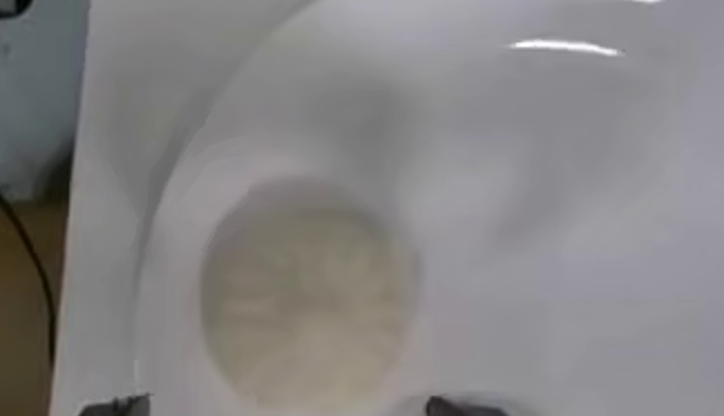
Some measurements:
Estimate depth: the spot at pixel (246, 358).
A) 26.8 cm
B) 52.3 cm
C) 13.7 cm
A
Estimate depth: the spot at pixel (698, 332).
A) 18.6 cm
B) 31.6 cm
B
Estimate depth: the spot at pixel (613, 155).
A) 31.9 cm
B) 19.3 cm
A
Estimate depth: the spot at pixel (226, 144).
A) 29.7 cm
B) 54.5 cm
A
Estimate depth: the spot at pixel (251, 19).
A) 32.7 cm
B) 16.4 cm
A
Estimate depth: the spot at pixel (550, 325).
A) 47.6 cm
B) 13.8 cm
C) 31.5 cm
D) 20.9 cm
C
